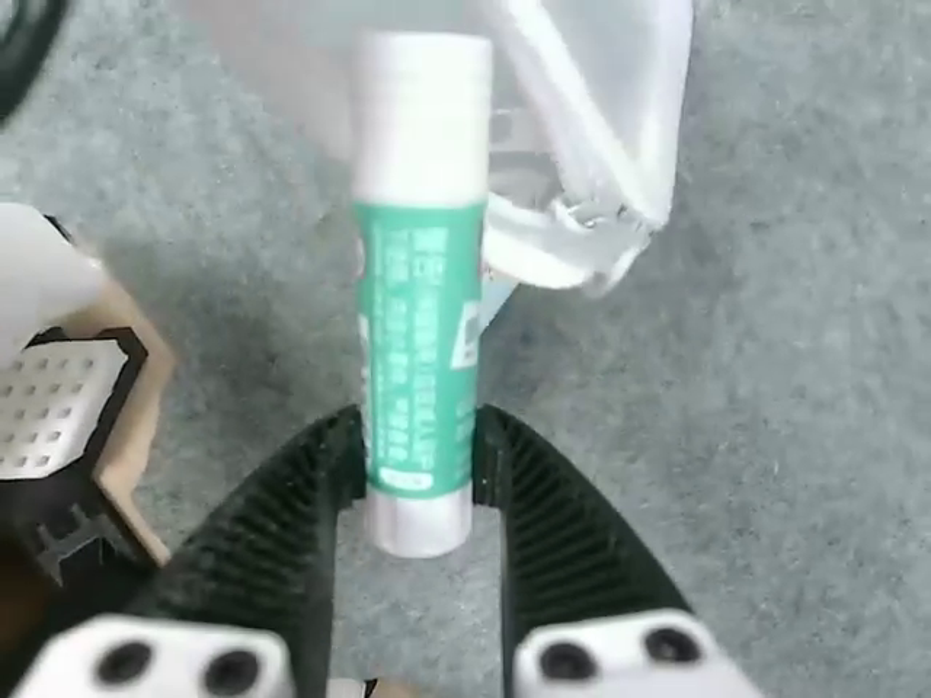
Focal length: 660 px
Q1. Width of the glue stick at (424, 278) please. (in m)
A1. 0.021

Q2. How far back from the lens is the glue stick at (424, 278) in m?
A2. 0.111

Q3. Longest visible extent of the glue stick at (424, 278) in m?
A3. 0.093

